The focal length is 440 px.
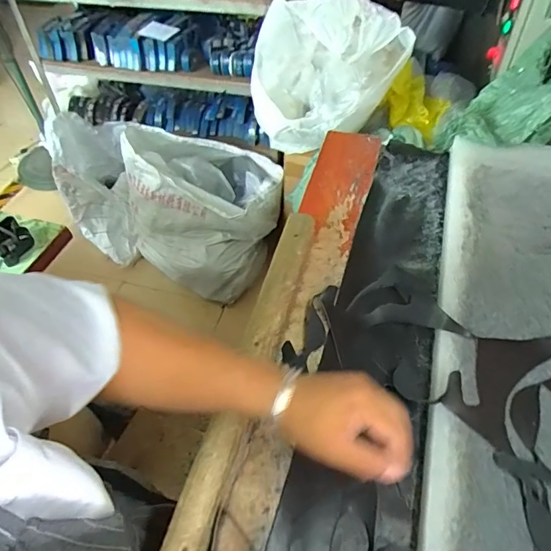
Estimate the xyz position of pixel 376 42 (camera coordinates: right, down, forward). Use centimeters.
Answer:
(32.1, -74.1, 141.5)

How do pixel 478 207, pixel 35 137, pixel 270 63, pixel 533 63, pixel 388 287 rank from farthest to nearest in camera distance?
pixel 35 137, pixel 270 63, pixel 533 63, pixel 478 207, pixel 388 287

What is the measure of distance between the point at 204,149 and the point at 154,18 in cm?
46.6

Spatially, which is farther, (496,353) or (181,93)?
(181,93)

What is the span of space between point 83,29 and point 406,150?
120.1 cm

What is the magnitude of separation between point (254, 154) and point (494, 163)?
114.5 centimetres

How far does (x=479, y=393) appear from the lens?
0.513 metres

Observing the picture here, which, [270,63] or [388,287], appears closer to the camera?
[388,287]

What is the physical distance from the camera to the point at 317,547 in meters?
0.447

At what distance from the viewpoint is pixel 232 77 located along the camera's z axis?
1592 mm

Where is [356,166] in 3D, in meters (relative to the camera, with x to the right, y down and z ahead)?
(0.152, -0.206, 0.834)

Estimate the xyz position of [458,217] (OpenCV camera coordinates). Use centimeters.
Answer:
(29.3, -9.4, 71.4)

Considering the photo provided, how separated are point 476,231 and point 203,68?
1304 mm

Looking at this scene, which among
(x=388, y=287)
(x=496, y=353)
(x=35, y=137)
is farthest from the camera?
(x=35, y=137)

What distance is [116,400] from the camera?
1.281 ft

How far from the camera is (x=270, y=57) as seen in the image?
4.439 feet

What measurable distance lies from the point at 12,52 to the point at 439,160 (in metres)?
1.583

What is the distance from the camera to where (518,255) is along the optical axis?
0.654 meters

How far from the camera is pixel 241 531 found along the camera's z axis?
17.35 inches

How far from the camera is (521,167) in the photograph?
787 mm

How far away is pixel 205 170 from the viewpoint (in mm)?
1723

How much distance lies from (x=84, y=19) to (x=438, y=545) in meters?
1.685

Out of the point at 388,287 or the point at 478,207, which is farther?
the point at 478,207
